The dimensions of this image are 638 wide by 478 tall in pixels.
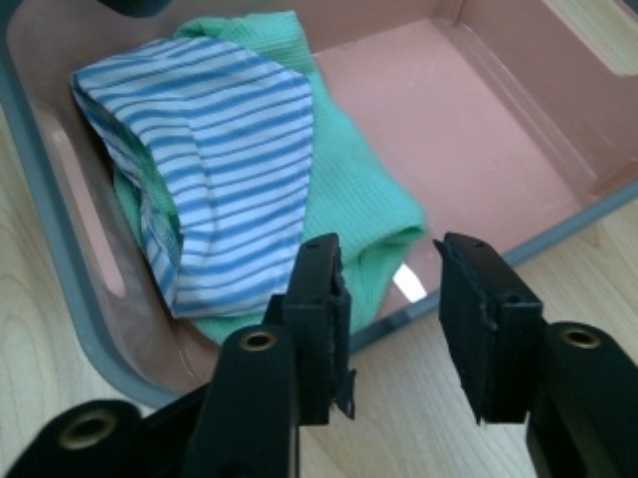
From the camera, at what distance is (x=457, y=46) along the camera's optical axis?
0.29 m

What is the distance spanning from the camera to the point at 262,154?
0.716 feet

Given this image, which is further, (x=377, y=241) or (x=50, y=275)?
(x=50, y=275)

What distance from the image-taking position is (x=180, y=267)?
18.6cm

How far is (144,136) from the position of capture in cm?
19.3

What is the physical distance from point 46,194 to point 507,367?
130 millimetres

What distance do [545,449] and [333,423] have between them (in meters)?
0.14

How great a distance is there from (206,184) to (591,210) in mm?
156

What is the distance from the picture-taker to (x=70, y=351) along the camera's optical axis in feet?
0.66

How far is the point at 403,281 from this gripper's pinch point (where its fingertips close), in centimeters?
11.0

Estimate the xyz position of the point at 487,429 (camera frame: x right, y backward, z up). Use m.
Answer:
(0.077, -0.193, -0.088)

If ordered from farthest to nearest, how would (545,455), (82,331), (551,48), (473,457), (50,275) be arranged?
1. (551,48)
2. (50,275)
3. (473,457)
4. (82,331)
5. (545,455)

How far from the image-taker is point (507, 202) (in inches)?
9.37

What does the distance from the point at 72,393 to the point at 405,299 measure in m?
0.15

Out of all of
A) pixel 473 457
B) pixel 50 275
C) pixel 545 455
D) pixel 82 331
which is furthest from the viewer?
pixel 50 275

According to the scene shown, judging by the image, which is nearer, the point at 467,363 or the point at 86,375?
the point at 467,363

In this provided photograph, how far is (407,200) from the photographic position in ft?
0.66

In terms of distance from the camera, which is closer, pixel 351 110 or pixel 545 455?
pixel 545 455

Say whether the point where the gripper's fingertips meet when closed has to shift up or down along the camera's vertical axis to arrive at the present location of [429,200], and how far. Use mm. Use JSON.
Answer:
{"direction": "up", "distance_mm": 28}

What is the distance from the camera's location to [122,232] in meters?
0.20

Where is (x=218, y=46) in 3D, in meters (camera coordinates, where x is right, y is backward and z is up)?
(-0.048, -0.213, 0.093)

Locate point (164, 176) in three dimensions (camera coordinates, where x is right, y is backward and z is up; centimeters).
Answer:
(-6.6, -19.3, 2.7)

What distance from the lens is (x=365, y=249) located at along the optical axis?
0.655 ft

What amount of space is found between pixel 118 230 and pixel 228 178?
0.05 meters

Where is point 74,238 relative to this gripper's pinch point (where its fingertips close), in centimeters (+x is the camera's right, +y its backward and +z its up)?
(-8.8, -2.0, 0.7)

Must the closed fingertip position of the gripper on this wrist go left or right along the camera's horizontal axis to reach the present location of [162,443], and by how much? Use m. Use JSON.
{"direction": "left", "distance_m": 0.039}

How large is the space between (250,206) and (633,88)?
20.4cm
